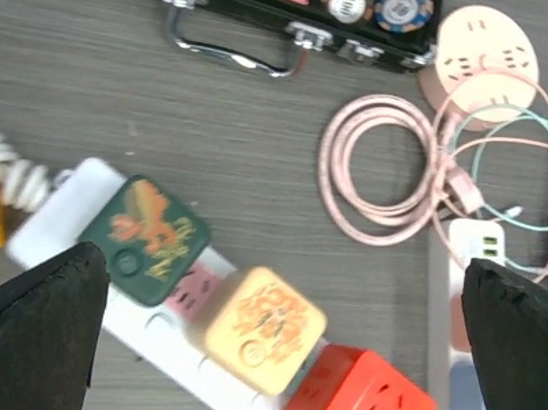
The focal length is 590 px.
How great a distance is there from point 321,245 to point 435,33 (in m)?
0.189

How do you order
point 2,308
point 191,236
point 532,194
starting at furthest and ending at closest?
point 532,194
point 191,236
point 2,308

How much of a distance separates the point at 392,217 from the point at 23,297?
36.9 cm

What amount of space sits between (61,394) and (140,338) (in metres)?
0.252

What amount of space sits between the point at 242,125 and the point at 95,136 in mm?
104

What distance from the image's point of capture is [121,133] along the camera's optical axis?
1.346ft

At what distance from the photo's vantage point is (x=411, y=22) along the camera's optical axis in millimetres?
452

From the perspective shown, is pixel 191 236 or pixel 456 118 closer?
pixel 191 236

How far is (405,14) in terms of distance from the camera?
455 mm

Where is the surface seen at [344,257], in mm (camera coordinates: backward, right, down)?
(-442, 54, 39)

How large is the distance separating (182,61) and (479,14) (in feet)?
0.808

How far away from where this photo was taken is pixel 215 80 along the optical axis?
0.435 meters

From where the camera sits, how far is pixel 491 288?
0.128 metres

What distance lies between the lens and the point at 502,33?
0.480 m

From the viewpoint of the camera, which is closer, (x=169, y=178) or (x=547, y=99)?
(x=169, y=178)

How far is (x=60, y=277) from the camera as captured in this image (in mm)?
121

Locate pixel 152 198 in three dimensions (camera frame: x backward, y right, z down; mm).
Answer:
(-320, -65, -3)

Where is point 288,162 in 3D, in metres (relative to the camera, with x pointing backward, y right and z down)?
(-0.441, 0.012, -0.032)

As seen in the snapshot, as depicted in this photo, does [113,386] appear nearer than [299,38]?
Yes

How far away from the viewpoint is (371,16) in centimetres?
46.3

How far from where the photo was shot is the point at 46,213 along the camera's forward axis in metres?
0.360

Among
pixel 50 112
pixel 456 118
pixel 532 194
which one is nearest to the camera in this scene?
pixel 50 112

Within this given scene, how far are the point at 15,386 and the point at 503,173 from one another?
46.4cm
